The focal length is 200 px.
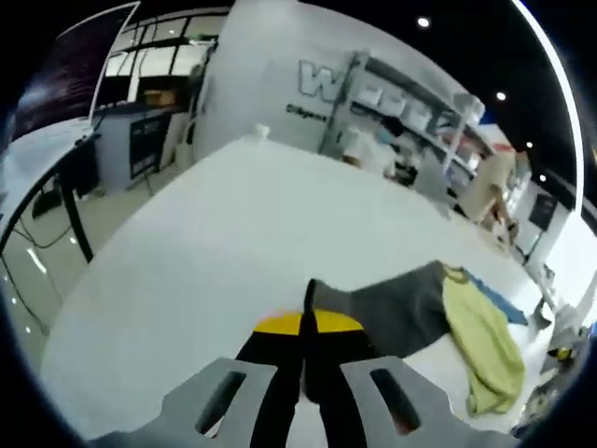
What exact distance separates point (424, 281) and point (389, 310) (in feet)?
0.462

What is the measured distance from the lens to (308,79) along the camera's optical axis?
2.055 m

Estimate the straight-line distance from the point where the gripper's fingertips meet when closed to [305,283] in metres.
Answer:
0.133

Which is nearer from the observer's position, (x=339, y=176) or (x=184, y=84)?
(x=339, y=176)

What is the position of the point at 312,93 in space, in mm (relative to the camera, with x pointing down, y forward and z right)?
(-1689, 2170, 112)

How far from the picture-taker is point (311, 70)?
1.977m

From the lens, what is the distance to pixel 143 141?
1318 millimetres

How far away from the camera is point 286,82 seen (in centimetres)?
204.0

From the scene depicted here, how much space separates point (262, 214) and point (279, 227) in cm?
4.5

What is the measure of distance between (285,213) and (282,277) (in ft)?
0.542

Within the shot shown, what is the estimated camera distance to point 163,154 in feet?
5.886

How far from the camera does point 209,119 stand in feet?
6.847

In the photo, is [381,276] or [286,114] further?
[286,114]

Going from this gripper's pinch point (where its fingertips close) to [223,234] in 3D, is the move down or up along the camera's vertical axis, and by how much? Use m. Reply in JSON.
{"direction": "up", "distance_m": 0.035}

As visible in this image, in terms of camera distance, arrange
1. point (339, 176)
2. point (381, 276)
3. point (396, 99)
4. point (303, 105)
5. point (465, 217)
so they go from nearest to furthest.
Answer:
point (381, 276) → point (339, 176) → point (465, 217) → point (396, 99) → point (303, 105)

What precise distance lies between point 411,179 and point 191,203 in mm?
2360

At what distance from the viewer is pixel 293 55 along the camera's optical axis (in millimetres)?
1815

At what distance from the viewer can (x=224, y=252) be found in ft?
0.831

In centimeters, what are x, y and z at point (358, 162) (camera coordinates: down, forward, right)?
(-53.3, 161.7, 47.8)

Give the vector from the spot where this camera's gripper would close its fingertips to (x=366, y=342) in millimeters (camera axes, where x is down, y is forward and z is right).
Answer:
(1, -51, 30)

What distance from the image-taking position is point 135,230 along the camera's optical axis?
0.219m

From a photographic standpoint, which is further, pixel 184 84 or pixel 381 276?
pixel 184 84

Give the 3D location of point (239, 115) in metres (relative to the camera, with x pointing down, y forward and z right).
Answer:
(-1.387, 2.159, -0.814)

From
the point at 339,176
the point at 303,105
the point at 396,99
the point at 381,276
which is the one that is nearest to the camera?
the point at 381,276

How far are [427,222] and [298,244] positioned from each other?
0.596 m

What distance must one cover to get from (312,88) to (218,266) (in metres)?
2.627

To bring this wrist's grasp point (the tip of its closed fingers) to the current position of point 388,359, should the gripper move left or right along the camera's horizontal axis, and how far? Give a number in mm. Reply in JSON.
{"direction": "right", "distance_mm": 35}
